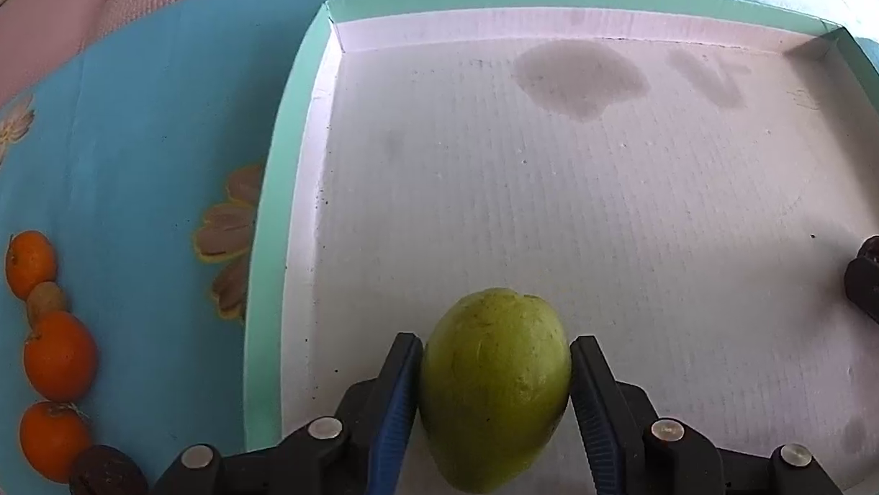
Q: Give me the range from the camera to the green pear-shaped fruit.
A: roughly 0.093 m
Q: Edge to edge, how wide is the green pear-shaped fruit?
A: roughly 0.036 m
